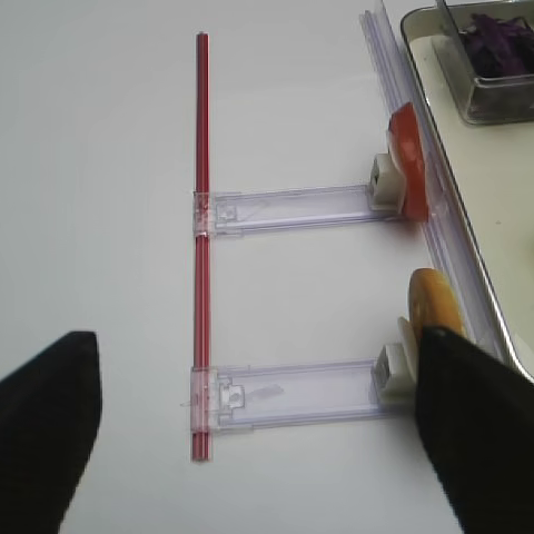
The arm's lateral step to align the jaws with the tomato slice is 0.101 m right.
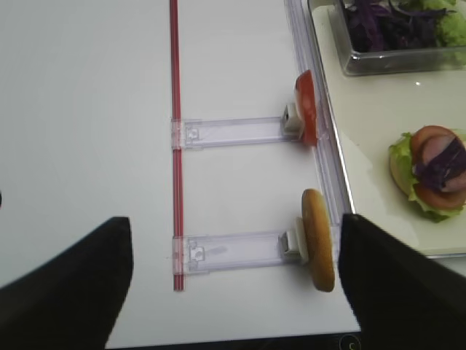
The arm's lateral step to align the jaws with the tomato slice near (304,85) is 0.079 m right.
